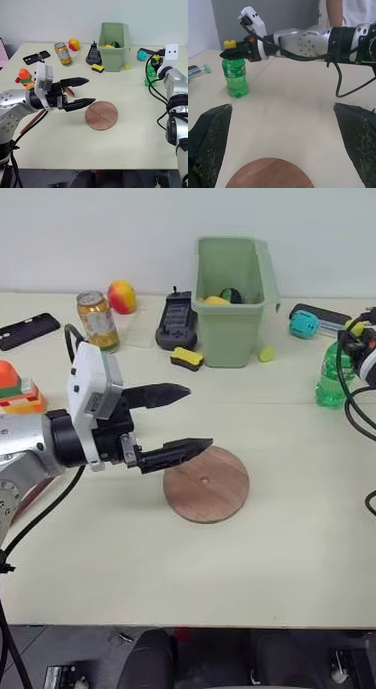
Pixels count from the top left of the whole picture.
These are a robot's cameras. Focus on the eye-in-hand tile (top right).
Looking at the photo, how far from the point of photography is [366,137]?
7.1 cm

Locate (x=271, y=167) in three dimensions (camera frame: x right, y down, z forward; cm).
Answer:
(-1.7, 11.8, 24.4)

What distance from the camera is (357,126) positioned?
78mm

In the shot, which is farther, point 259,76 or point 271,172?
point 259,76

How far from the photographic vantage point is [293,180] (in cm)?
23.0

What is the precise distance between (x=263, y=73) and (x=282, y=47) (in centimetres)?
23.2

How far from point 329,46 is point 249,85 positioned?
0.901 ft

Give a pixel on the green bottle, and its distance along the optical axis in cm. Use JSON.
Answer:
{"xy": [236, 75], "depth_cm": 38.3}

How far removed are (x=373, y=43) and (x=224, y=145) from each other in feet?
0.834

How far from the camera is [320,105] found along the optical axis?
1.302ft

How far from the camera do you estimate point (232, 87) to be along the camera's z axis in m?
0.405

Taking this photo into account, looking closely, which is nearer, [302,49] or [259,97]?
[302,49]

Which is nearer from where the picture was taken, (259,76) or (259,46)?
(259,46)

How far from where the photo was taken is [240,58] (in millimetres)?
362

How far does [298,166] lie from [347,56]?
20.6 centimetres

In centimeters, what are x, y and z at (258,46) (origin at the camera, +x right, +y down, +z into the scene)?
(-5.0, -10.3, 33.0)

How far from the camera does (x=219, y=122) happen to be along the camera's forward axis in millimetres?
76

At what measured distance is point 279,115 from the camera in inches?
14.43
